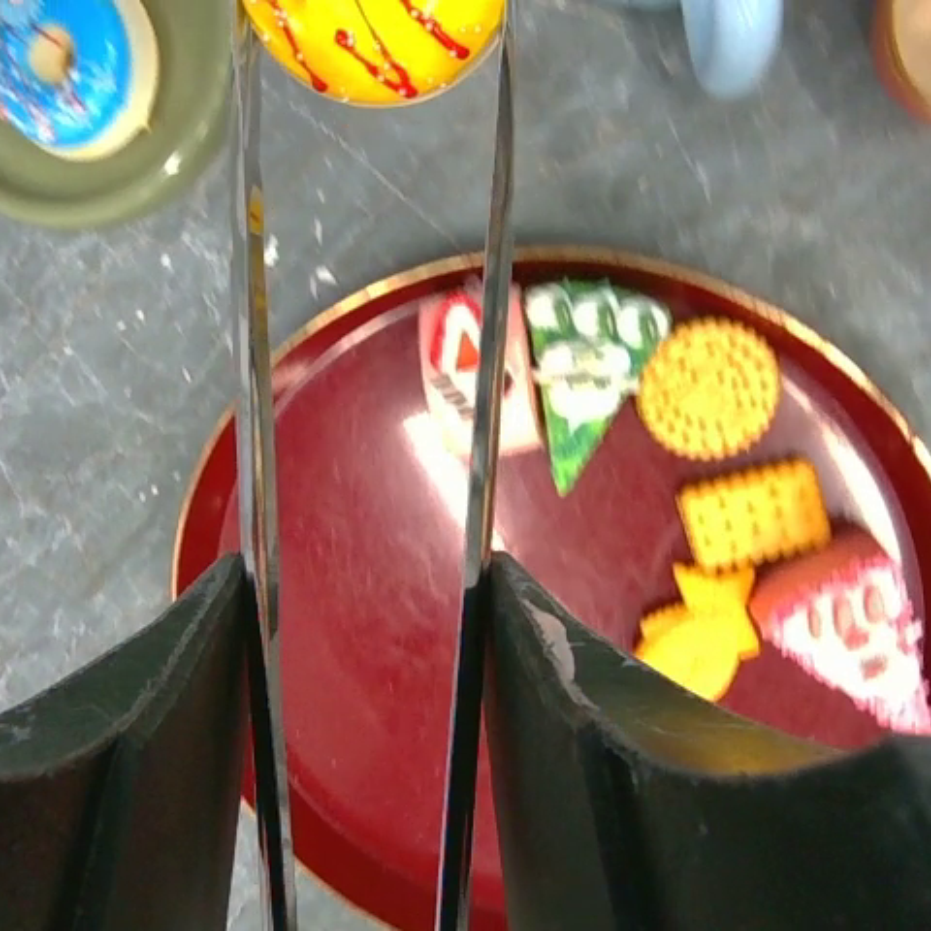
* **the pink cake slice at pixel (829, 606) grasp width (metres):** 0.040
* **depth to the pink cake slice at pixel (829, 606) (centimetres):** 27.4
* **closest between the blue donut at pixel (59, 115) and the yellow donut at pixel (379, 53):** yellow donut
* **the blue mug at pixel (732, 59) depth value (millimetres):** 223
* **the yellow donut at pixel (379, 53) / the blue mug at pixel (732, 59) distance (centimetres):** 11.5
